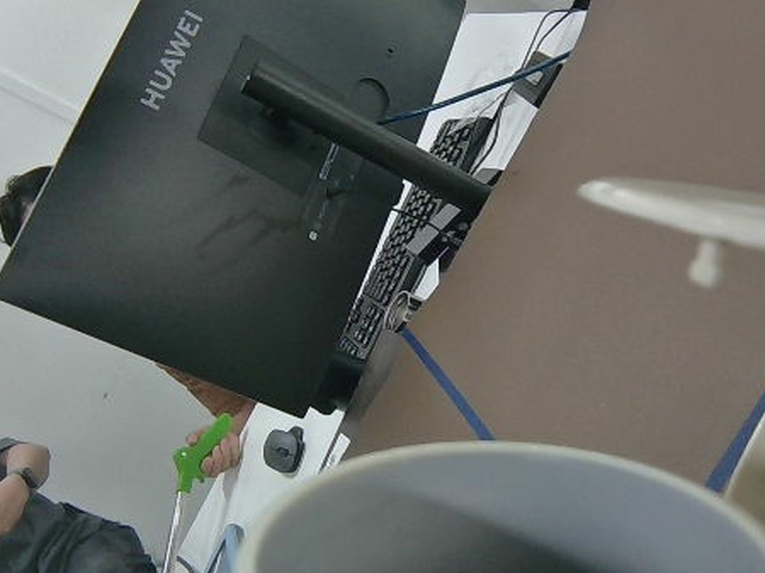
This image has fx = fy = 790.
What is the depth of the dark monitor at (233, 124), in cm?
78.8
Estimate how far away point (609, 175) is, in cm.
57.5
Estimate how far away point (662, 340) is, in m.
0.457
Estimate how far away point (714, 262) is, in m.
0.440
